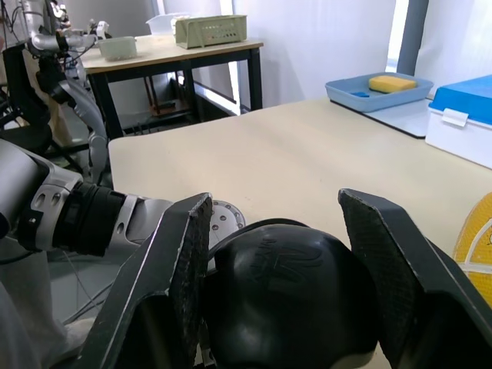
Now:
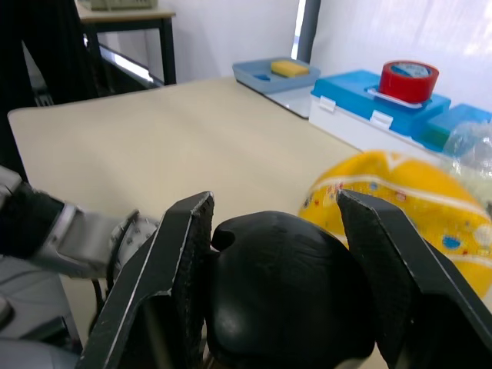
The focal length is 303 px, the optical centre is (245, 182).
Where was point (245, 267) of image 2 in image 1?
on the gripper
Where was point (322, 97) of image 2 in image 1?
[447, 109]
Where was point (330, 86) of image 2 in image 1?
[459, 95]
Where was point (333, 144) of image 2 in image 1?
[464, 167]
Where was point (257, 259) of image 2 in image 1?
on the gripper
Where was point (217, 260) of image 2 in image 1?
on the gripper
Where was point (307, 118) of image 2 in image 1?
[424, 137]
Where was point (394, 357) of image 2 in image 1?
on the gripper
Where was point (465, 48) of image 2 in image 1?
out of view
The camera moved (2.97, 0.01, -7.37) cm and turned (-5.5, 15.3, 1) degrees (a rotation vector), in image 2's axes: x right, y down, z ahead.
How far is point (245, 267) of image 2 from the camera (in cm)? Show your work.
Match in image 1: it moves with the camera, so can't triangulate
Estimated depth ≈ 7.1 cm
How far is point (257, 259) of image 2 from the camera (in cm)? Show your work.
Match in image 1: it moves with the camera, so can't triangulate
Estimated depth ≈ 7.2 cm
